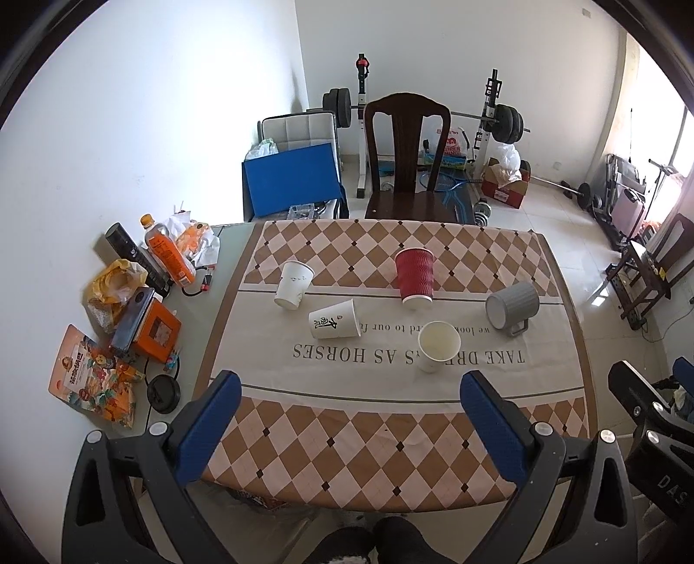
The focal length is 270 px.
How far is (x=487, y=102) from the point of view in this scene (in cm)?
145.5

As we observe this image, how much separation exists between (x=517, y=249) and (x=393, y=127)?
0.880m

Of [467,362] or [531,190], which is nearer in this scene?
[467,362]

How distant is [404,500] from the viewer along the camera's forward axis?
350mm

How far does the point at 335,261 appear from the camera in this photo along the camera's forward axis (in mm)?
662

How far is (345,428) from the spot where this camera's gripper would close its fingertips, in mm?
371

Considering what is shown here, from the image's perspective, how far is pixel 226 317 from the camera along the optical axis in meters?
0.589

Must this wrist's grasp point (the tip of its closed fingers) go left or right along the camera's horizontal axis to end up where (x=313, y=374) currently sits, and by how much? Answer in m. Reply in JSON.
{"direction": "left", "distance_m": 0.068}

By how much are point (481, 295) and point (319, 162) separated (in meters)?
1.003

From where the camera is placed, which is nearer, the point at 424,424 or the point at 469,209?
the point at 424,424

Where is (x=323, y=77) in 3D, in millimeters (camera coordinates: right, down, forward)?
(-213, -1862, 1719)

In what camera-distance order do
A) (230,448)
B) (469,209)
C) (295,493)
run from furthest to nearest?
(469,209)
(230,448)
(295,493)

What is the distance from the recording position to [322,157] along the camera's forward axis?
3.885ft

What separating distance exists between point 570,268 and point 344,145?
7.367 ft

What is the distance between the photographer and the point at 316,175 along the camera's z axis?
1.215 m

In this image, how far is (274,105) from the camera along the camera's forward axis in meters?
1.331

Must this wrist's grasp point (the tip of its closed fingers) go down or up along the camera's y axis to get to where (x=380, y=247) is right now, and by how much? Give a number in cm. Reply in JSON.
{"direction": "up", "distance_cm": 15.7}

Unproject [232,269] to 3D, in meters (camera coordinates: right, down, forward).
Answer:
(-0.315, -0.068, 0.676)

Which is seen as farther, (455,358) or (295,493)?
(455,358)

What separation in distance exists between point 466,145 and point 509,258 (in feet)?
5.577

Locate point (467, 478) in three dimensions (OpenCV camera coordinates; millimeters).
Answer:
(213, 330, 358)

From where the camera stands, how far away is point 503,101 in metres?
1.587

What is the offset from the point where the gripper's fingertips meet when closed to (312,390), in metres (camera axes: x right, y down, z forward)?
(-0.069, 0.149, 0.352)

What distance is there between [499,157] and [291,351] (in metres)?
2.203

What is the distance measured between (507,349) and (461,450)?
0.778 ft

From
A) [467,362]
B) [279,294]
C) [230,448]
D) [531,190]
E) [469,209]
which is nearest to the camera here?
[230,448]

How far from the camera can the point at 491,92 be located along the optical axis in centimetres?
136.6
